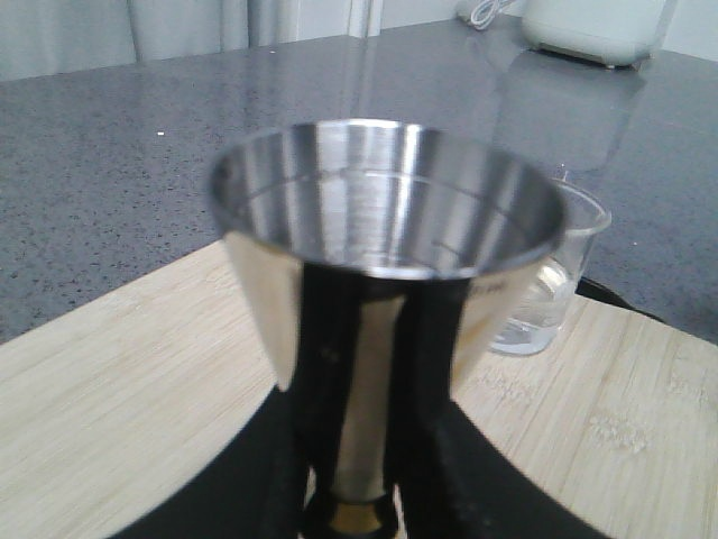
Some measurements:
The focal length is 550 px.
Report the depth difference of the point at <693, 263> with respect to the point at <213, 427>. Give it in inches.
By about 7.0 inches.
The point at <173, 167> is less than 10 inches from camera, true? Return a boolean.
false
camera to the point at <646, 451> longer than camera to the point at <82, 75>? Return a boolean.
false
How far away from the viewer does the point at <260, 122> sit (inches)?
Looks like 18.3 inches.
Could you work out the distance between the point at <305, 212> and the point at <213, 427> (inches)?
It's about 3.9 inches.
Find the distance between the point at <305, 212> and the camera. Give it in inches.
4.2 inches from the camera.
What is the true 3D distance from the point at <173, 167> to the point at <260, 122> (inches)?
4.5 inches
